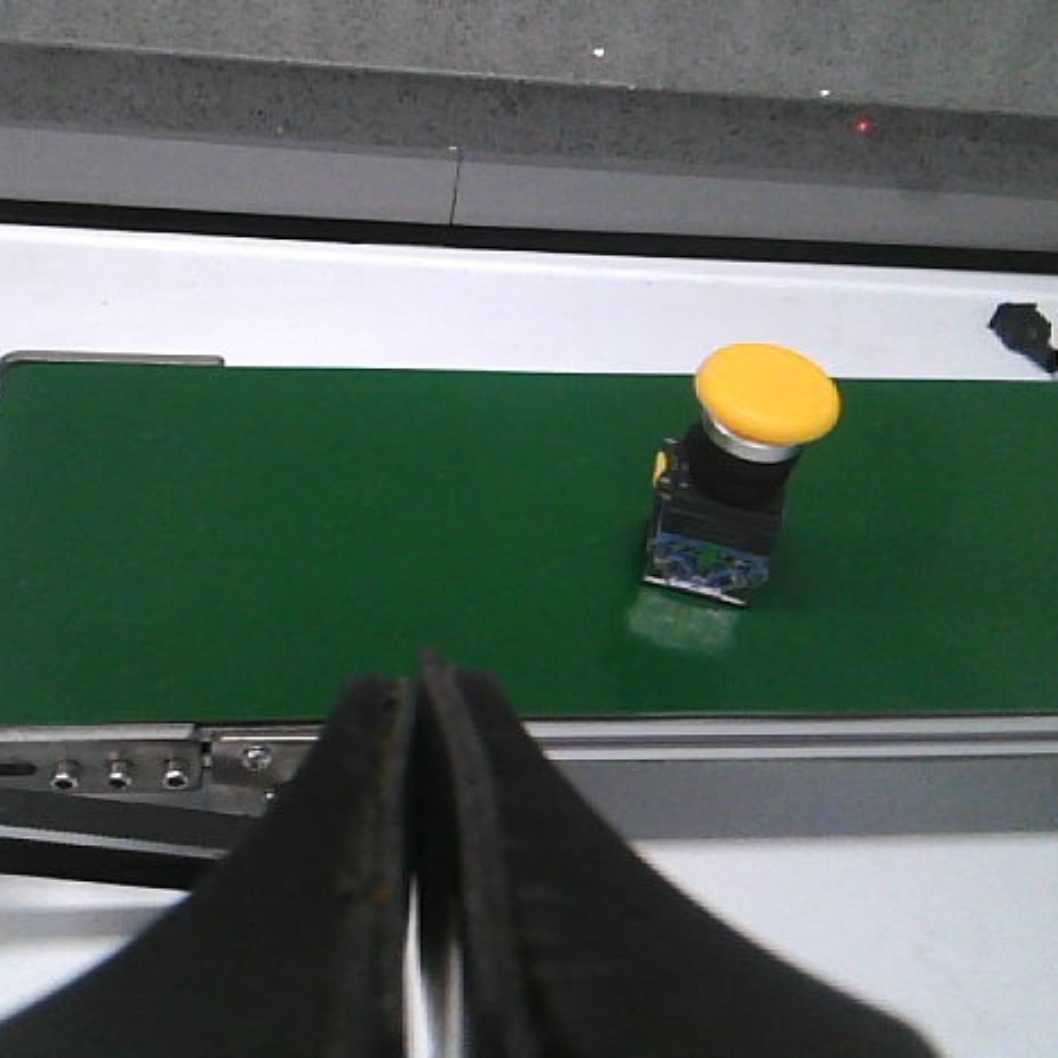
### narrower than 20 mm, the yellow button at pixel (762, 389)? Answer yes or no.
no

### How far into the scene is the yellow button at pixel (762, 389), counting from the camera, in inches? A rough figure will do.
12 in

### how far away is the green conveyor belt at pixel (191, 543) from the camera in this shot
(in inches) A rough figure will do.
13 in

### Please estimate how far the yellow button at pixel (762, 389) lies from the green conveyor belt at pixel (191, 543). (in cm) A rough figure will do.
17 cm

